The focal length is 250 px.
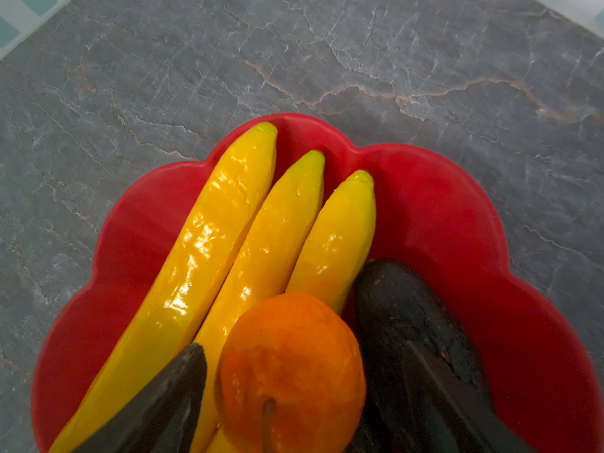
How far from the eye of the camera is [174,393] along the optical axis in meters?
0.081

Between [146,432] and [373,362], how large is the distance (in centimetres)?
9.0

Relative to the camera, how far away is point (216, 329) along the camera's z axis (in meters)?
0.139

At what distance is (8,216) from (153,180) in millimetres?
186

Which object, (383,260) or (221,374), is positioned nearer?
(221,374)

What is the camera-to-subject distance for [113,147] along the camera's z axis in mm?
223

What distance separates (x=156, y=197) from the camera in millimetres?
154

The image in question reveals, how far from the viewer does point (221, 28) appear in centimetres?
23.1

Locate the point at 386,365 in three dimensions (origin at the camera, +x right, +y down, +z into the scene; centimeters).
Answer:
(3.8, 5.8, 11.5)

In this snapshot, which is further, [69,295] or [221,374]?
[69,295]

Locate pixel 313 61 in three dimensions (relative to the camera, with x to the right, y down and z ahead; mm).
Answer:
(10, -130, 209)

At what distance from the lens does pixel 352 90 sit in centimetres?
19.8

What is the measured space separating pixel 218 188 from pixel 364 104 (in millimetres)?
131

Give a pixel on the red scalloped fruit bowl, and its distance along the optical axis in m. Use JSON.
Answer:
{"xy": [458, 220], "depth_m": 0.125}

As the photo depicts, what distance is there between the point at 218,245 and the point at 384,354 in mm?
96

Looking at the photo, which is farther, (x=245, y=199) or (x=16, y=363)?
(x=16, y=363)

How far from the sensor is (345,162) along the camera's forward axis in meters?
0.139

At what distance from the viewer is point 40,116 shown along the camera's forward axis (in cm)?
24.4
